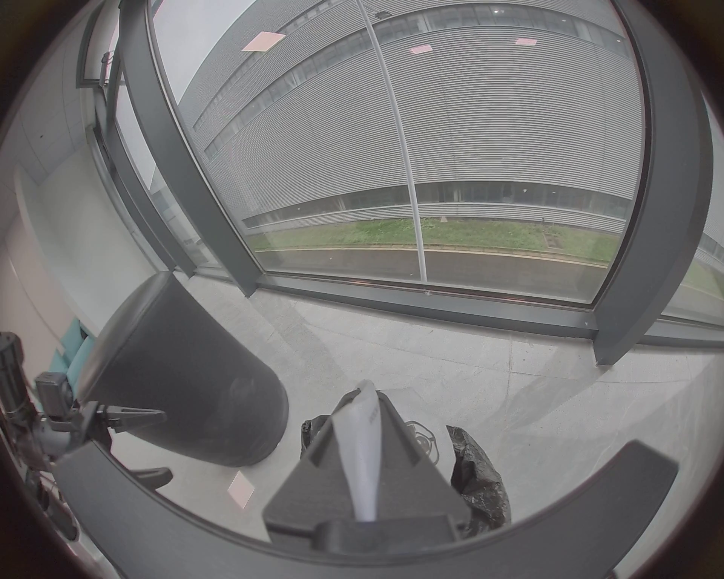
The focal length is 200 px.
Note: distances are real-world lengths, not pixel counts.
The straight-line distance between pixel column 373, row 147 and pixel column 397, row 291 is 42.0 centimeters.
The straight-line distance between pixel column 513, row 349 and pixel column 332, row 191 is 65.0 centimeters.
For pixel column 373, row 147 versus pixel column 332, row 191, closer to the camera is pixel column 373, row 147.
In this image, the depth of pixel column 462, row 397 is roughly 38.9 centimeters.
